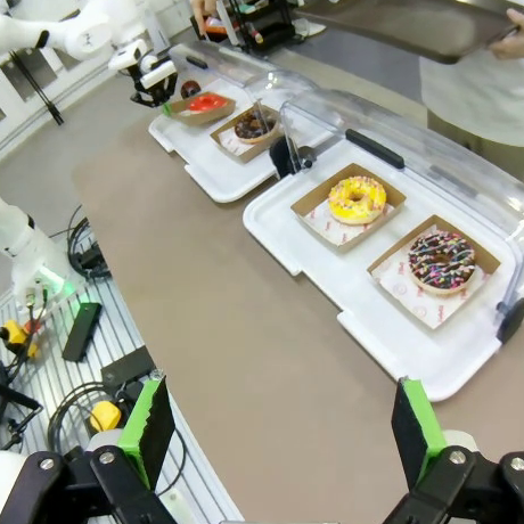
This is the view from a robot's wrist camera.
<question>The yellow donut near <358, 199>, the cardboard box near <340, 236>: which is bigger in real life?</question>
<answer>The cardboard box</answer>
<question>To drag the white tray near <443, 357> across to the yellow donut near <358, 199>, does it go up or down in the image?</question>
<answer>Up</answer>
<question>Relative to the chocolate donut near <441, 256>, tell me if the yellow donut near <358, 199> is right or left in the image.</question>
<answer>Left</answer>
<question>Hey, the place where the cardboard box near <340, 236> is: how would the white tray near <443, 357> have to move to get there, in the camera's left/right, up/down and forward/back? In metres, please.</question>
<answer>Left: 0.108 metres / up: 0.162 metres / forward: 0.151 metres</answer>
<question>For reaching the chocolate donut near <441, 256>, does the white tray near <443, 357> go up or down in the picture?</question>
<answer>Up</answer>
